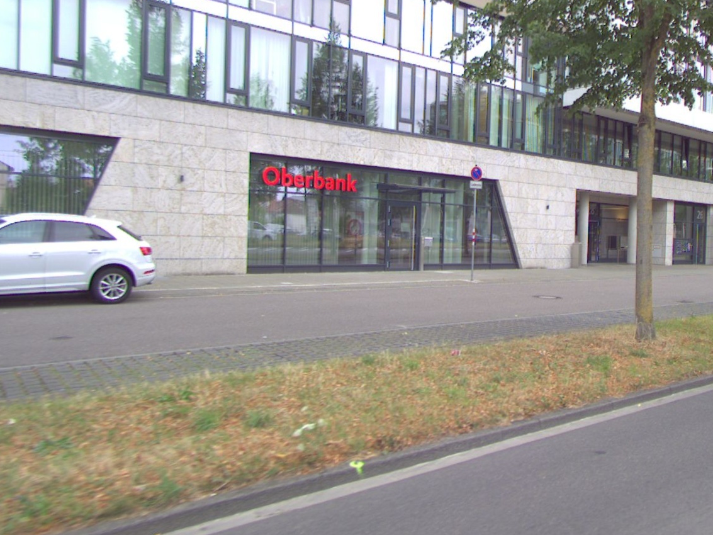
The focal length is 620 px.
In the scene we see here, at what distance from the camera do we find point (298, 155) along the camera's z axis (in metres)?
19.8

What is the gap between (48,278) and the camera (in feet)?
39.6

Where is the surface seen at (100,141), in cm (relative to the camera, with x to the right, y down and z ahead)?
(-647, -314, 1703)

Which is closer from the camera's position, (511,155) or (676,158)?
(511,155)

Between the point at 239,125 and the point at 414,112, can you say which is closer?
the point at 239,125

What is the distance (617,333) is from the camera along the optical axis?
8.44 m

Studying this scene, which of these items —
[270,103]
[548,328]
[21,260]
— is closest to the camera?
[548,328]

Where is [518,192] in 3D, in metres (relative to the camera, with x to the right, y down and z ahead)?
(6.60, -2.94, 24.77)

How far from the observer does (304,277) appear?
59.7ft

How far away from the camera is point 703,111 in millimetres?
27897

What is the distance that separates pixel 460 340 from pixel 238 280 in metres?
9.55

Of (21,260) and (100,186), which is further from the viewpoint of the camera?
(100,186)

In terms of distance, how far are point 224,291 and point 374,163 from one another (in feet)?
27.4

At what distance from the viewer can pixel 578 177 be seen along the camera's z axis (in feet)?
87.4

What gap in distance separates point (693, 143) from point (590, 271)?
58.2 feet

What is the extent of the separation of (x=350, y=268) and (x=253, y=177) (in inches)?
167

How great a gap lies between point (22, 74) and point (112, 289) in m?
6.86

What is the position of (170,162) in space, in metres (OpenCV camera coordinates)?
(-4.95, -2.76, 17.75)

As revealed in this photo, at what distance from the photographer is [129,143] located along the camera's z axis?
56.5 feet

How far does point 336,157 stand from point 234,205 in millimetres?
3688

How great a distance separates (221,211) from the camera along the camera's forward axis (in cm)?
1856

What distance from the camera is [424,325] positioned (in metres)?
10.3

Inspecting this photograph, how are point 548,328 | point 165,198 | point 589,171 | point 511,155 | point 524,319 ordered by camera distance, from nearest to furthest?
point 548,328 < point 524,319 < point 165,198 < point 511,155 < point 589,171
